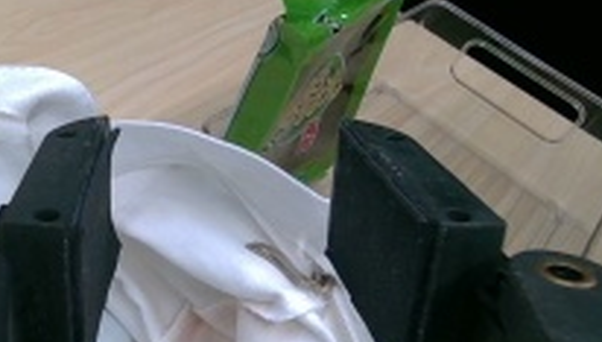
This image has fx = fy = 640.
### What depth would a depth sensor at the camera report for pixel (328, 92), in centimeters? Just the number.
32

### Seen from the camera, which is farther off, pixel (515, 162) or pixel (448, 197)?
pixel (515, 162)

### What's the distance to pixel (486, 296) from the camera position, in centimeters? Just the number.
9

### Determine whether pixel (442, 103) or pixel (235, 305) is closer to the camera.
pixel (235, 305)

### Judging from the image, how far is pixel (442, 103) from pixel (460, 24), in centimeters? Just the number.
7

### At what distance from the camera does pixel (460, 24) appear, in centimeters? Just the number.
45

